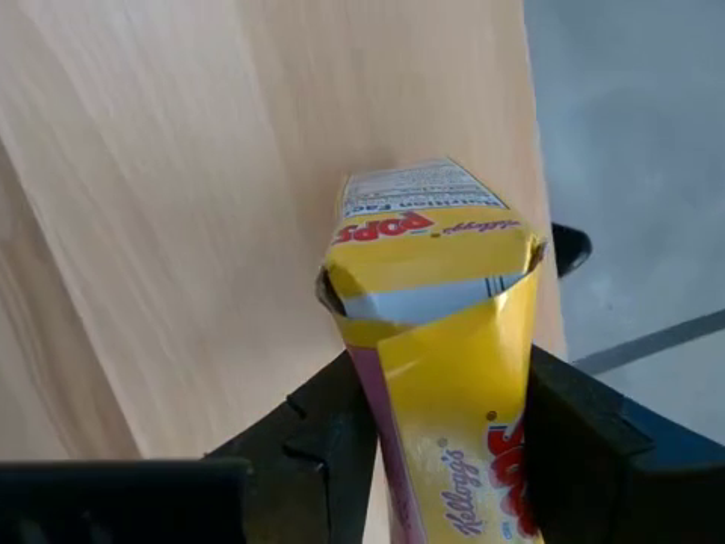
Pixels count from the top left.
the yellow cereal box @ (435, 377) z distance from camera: 72mm
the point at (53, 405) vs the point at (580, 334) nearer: The point at (53, 405)
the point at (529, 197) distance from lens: 211mm
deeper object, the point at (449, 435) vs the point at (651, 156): The point at (651, 156)
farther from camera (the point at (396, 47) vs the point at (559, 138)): The point at (559, 138)
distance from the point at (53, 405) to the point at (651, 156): 1433mm
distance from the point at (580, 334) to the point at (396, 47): 1370mm
